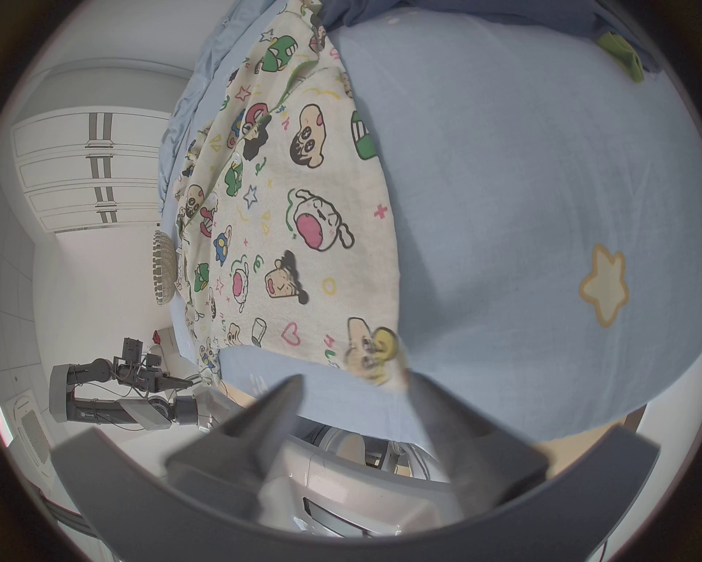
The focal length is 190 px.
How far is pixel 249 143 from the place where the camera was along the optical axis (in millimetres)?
160

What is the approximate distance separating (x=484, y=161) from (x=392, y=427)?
0.580 feet

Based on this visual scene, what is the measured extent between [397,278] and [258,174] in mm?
168

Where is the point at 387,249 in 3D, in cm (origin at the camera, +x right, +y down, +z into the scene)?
(2.2, -1.9, 10.7)

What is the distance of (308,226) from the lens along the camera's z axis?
0.439 ft

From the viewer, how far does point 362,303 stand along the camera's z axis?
115mm

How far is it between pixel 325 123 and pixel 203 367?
1.504 feet

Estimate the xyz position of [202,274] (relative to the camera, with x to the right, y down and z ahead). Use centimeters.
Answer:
(-24.8, -1.1, 27.0)

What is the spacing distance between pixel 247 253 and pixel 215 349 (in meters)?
0.231

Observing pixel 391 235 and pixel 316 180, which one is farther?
pixel 316 180

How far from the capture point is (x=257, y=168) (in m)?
0.161

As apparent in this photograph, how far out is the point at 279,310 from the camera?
0.548 ft

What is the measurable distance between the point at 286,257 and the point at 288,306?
0.042 m

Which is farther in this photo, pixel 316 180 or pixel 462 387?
pixel 316 180

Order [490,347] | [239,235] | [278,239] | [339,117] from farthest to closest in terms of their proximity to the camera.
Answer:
[239,235] → [278,239] → [339,117] → [490,347]

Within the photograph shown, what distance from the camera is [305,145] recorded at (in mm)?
128

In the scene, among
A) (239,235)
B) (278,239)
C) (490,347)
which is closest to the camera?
(490,347)

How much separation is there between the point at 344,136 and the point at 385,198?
0.059 m

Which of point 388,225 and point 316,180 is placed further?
point 316,180

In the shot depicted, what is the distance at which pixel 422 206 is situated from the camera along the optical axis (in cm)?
9.3

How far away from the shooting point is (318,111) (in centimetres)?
11.6

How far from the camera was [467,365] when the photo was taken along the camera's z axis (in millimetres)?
88

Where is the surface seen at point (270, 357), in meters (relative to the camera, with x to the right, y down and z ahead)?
(-0.090, 0.085, 0.197)
